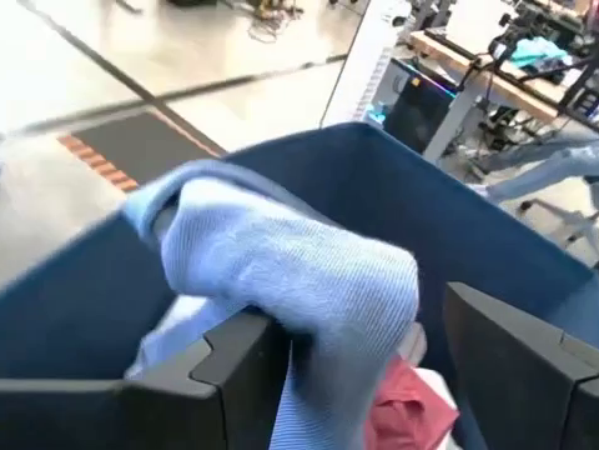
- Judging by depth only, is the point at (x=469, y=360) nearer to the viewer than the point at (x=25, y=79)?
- yes
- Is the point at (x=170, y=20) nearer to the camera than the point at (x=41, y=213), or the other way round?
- the point at (x=41, y=213)
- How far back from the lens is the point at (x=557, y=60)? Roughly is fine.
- 2.1 metres
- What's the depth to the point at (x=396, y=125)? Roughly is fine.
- 2.4 metres
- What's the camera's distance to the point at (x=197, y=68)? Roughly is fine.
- 2.6 metres
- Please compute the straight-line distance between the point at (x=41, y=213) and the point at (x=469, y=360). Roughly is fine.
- 1.7 metres
